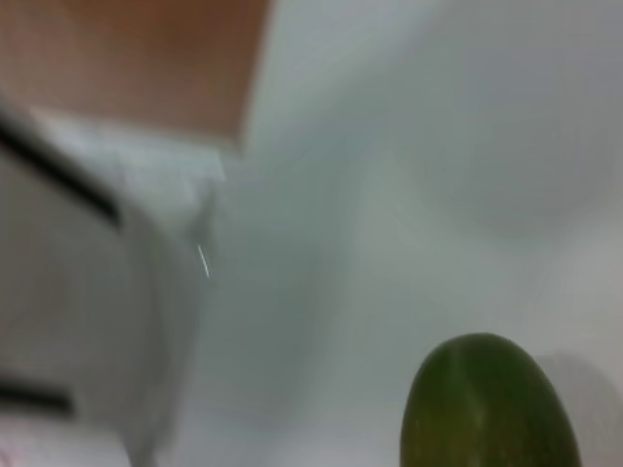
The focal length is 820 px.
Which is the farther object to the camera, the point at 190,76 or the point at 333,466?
the point at 190,76

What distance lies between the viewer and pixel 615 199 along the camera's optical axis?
0.865 ft

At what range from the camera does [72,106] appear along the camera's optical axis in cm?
124.3

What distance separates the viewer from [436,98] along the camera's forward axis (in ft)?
0.92

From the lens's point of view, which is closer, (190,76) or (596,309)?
(596,309)

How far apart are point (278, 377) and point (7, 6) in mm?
1192

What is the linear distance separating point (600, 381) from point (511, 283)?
0.04 m

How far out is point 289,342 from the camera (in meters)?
0.27

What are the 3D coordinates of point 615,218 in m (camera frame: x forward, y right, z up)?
(0.263, 0.095, 0.005)

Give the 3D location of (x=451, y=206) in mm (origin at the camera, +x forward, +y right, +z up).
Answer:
(272, 46, 9)

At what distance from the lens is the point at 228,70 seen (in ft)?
3.94

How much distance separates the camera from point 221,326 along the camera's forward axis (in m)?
0.28

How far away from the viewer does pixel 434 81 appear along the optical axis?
28.1 centimetres

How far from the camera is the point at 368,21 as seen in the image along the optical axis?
28.9 centimetres

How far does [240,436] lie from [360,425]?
4.0cm

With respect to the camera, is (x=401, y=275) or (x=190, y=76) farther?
(x=190, y=76)

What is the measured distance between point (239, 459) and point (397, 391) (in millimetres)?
57

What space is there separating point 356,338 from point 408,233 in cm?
3.9

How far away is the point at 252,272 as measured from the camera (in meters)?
0.28

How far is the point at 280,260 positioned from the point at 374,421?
0.06 metres

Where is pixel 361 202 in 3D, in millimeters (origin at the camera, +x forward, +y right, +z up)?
(279, 17, 11)
